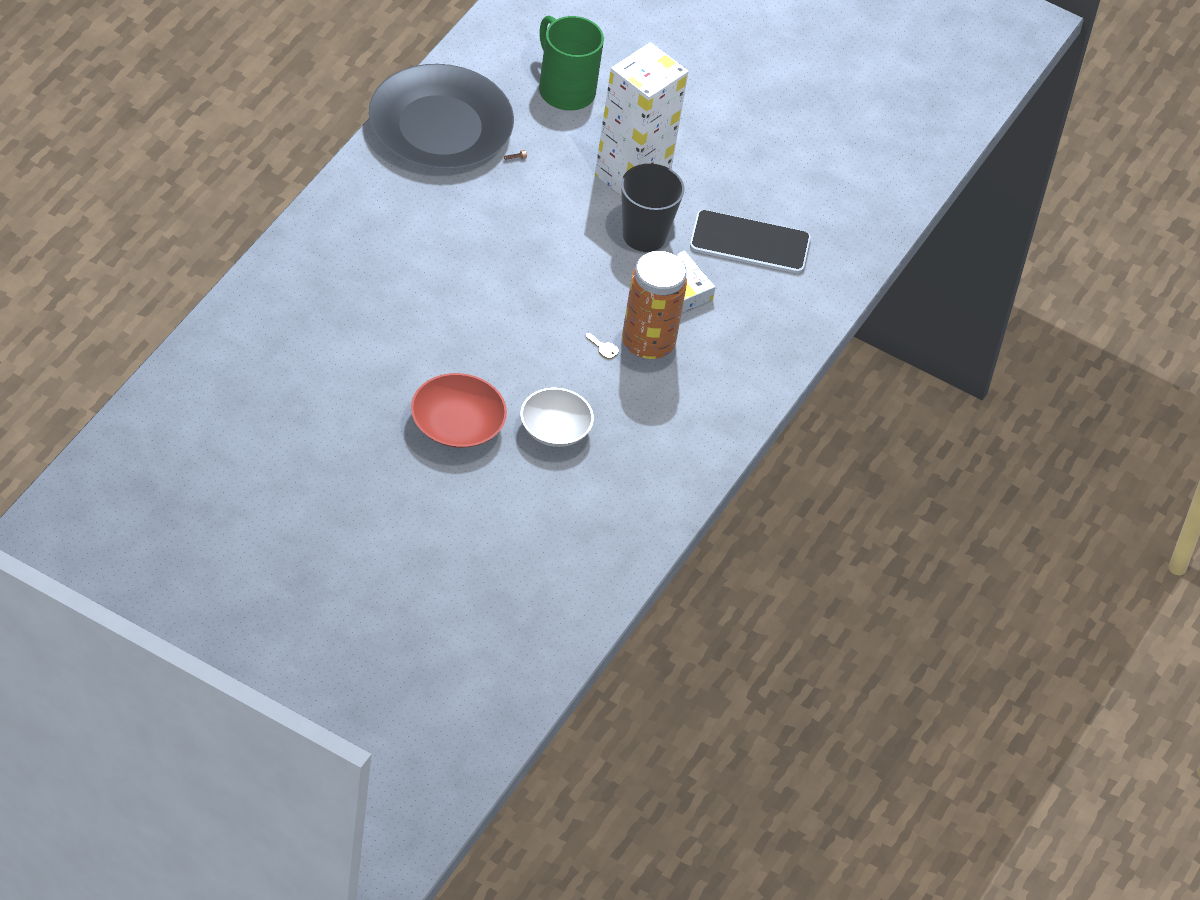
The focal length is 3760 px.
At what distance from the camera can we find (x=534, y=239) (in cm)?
491.6

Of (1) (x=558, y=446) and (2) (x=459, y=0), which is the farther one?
(2) (x=459, y=0)

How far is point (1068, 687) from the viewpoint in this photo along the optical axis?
5.585 meters

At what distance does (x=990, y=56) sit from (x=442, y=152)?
31.63 inches

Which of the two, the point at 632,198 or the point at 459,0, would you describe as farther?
the point at 459,0

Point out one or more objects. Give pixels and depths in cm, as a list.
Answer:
- phone [750,241]: 494.3 cm
- plate [441,115]: 503.6 cm

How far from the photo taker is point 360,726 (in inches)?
172.90

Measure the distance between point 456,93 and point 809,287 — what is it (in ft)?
1.833

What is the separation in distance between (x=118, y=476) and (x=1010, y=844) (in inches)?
59.90

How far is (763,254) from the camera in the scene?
16.178 ft

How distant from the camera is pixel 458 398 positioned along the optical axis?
4721 millimetres

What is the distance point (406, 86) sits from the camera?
5052 millimetres

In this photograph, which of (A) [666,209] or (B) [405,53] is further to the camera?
(B) [405,53]

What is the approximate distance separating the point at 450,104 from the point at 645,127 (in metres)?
0.322

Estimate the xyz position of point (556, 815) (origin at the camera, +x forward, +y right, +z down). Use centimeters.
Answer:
(534.1, -6.2, 51.9)

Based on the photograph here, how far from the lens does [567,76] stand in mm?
5025

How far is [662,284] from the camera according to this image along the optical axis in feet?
15.423

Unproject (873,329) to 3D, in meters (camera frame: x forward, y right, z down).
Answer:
(5.952, 0.433, -0.191)
